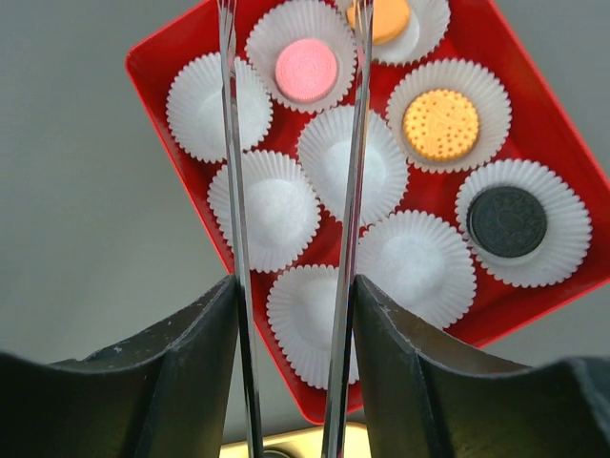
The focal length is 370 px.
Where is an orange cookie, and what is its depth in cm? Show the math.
Location: (441, 118)
Edges: (403, 125), (478, 125)
Size in pixels = 478 - 403 = 75 px
True size ≈ 4.8 cm
Depth = focal length * true size / size in pixels = 370 * 4.8 / 75 = 23.7 cm
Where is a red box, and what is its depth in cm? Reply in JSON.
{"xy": [545, 137], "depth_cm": 21.4}
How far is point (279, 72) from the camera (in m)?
0.254
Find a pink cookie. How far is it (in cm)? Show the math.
Location: (306, 66)
Edges: (275, 70), (336, 70)
Size in pixels = 336 - 275 = 61 px
True size ≈ 4.2 cm
Depth = focal length * true size / size in pixels = 370 * 4.2 / 61 = 25.5 cm
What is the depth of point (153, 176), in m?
0.281
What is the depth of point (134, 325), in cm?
27.7
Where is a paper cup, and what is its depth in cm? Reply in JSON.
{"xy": [195, 119], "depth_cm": 25.5}
